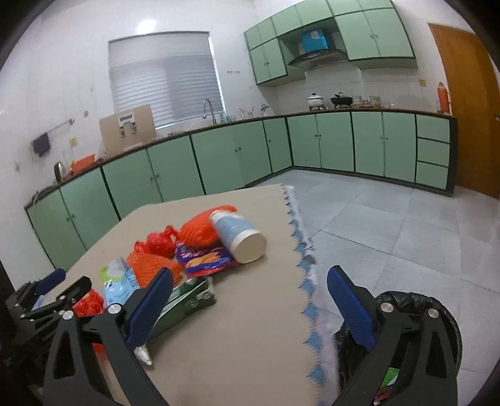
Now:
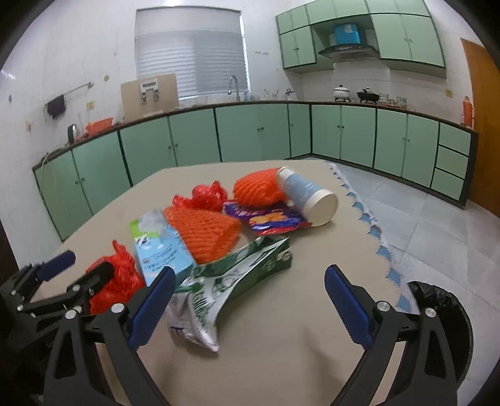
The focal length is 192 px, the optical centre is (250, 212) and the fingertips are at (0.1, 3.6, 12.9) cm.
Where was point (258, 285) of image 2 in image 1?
[187, 319]
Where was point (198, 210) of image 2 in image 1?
[152, 254]
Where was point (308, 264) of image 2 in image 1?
[232, 300]
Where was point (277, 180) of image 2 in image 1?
[211, 223]
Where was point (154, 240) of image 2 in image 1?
[117, 284]
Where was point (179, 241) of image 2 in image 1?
[135, 283]
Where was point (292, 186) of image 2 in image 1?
[220, 229]
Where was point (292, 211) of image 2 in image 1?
[226, 251]
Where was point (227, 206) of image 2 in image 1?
[178, 247]
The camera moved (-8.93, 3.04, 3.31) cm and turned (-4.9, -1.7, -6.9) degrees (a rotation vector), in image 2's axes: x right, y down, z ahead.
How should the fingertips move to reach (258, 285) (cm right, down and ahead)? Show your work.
Match in image 1: (187, 319)
Lens distortion: too large to triangulate
Estimated depth ~ 17.2 cm
Right of the camera ~ 0.8 cm
Down from the camera ~ 6.9 cm
From the fingertips = (right, down, depth) - fingertips = (0.8, 6.9, 17.2) - (0.1, 3.6, 12.9) = (0.7, 3.3, 4.3) cm
Between the fingers? no
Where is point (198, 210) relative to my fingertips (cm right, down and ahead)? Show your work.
Match in image 1: (152, 254)
Lens distortion: too large to triangulate
Estimated depth ~ 27.0 cm
Right of the camera = (x - centre x) * depth / focal length = (198 - 250) * 27.0 / 192 = -7.3 cm
Down from the camera = (y - centre y) * depth / focal length = (210 - 212) * 27.0 / 192 = -0.3 cm
From the fingertips = (right, down, depth) - fingertips = (-7.3, -0.3, 27.0) - (0.1, 3.6, 12.9) = (-7.4, -3.9, 14.1) cm
Between the fingers? no
